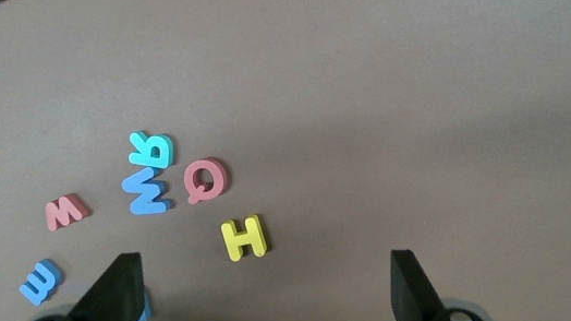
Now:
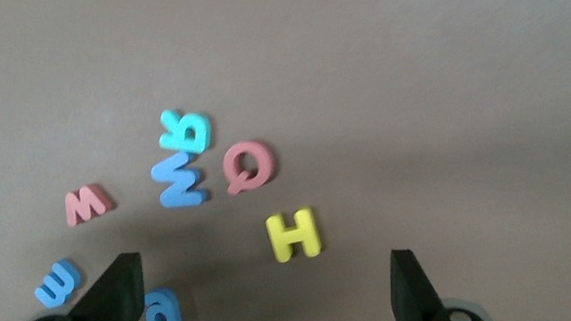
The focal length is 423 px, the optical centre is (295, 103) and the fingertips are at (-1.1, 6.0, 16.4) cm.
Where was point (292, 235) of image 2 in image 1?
[242, 238]
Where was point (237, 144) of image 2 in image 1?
[195, 162]
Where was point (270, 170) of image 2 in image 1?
[224, 184]
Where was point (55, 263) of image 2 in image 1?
[37, 263]
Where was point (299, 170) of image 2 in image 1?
[249, 183]
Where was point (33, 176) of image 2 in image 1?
[16, 187]
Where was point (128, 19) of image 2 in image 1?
[100, 50]
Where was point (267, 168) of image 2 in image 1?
[221, 182]
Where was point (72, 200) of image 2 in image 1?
[52, 208]
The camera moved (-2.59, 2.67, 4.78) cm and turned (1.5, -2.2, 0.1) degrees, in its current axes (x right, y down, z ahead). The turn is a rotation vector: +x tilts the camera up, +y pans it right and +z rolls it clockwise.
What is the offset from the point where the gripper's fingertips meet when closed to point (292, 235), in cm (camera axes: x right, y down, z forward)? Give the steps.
In image 1: (242, 238)
Lens distortion: small
With the camera's turn undone = (242, 238) rotated by (-1.5, 2.2, -0.1) degrees = (258, 250)
Shift in x = 258 - 292 = -34 px
Pixels from centre = 258 - 295 = -37 px
Depth = (focal length * move right - pixels from centre * move ahead) / shift = (423 * (-2.59) - (-37) * 4.78) / (-34) = (-1095.57 - (-176.86)) / (-34) = -918.71 / (-34) = 27.0 cm
Right of the camera = (x - centre x) * depth / focal length = (292 - 295) * 27.0 / 423 = -0.2 cm
Down from the camera = (y - centre y) * depth / focal length = (235 - 103) * 27.0 / 423 = 8.4 cm
From the fingertips = (right, down, depth) - fingertips = (-0.2, 8.4, 27.0) - (-1.1, 6.0, 16.4) = (0.9, 2.4, 10.6) cm
Between the fingers? no
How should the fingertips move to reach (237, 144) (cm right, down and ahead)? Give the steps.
In image 1: (195, 162)
Lens distortion: small
With the camera's turn undone = (195, 162) rotated by (-1.5, 2.2, -0.1) degrees = (212, 173)
Shift in y = 173 - 144 = 29 px
Pixels from centre = 173 - 103 = 70 px
Depth = (focal length * move down - pixels from centre * move ahead) / shift = (423 * 2.67 - 70 * 4.78) / 29 = (1129.41 - 334.6) / 29 = 794.81 / 29 = 27.4 cm
Right of the camera = (x - centre x) * depth / focal length = (237 - 295) * 27.4 / 423 = -3.8 cm
Down from the camera = (y - centre y) * depth / focal length = (144 - 103) * 27.4 / 423 = 2.7 cm
From the fingertips = (right, down, depth) - fingertips = (-3.8, 2.7, 27.4) - (-1.1, 6.0, 16.4) = (-2.7, -3.3, 11.0) cm
Between the fingers? no
